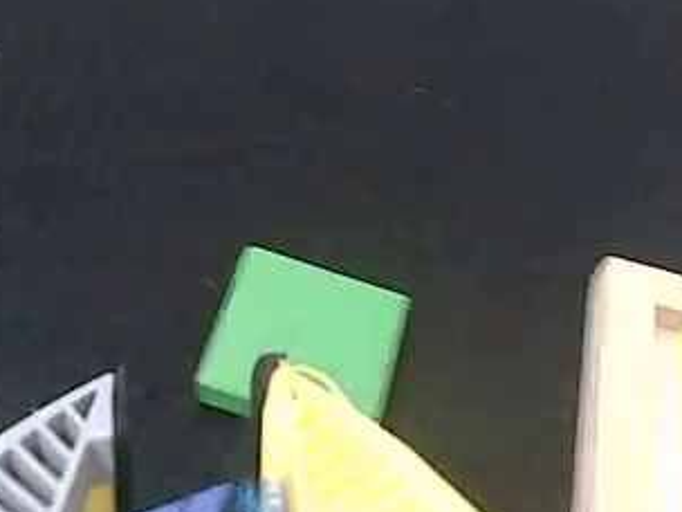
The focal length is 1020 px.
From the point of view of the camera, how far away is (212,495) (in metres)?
0.180

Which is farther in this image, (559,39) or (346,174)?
(559,39)

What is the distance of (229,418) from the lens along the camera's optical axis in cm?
19.8

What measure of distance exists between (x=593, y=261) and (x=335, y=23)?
0.087m

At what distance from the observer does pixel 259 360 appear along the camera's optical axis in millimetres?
197

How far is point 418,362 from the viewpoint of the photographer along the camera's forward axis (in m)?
0.216

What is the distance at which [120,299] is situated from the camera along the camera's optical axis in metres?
0.207

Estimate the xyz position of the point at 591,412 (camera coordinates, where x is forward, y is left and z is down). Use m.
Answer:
(0.215, -0.049, 0.031)

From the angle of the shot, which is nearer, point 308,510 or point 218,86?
point 308,510

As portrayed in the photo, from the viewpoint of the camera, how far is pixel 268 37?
257 mm

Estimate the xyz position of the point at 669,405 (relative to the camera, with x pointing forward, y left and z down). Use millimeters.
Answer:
(222, -65, 30)

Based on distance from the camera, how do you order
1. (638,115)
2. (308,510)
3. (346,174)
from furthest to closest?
(638,115) → (346,174) → (308,510)

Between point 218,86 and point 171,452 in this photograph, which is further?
point 218,86

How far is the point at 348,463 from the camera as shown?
0.118 metres

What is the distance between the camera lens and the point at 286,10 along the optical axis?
10.39 inches

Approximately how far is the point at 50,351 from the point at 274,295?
0.151 ft

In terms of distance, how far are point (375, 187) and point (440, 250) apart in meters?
0.021

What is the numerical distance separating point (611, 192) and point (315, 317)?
0.088m

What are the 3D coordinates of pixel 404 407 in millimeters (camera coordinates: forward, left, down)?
(210, -12, 30)

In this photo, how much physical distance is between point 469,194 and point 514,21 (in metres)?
0.062

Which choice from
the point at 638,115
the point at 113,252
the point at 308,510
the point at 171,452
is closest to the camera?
the point at 308,510

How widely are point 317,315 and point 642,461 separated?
68 millimetres

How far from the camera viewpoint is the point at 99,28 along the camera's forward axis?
0.247 meters
